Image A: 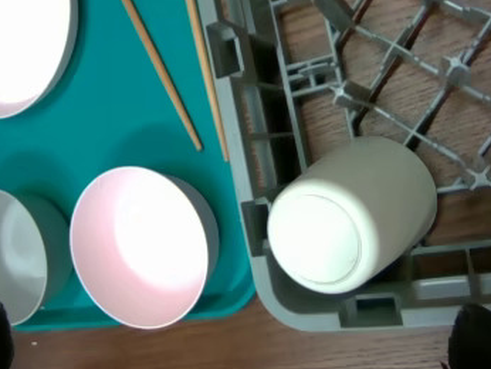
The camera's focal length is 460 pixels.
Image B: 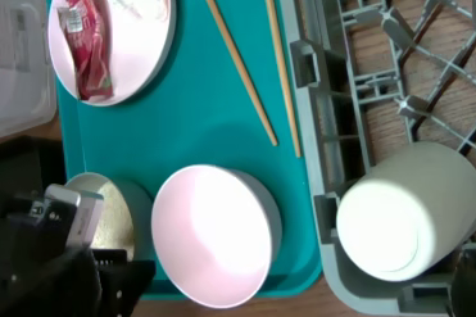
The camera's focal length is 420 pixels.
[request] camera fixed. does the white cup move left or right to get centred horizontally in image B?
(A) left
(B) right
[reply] A
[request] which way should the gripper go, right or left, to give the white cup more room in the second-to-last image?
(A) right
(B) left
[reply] B
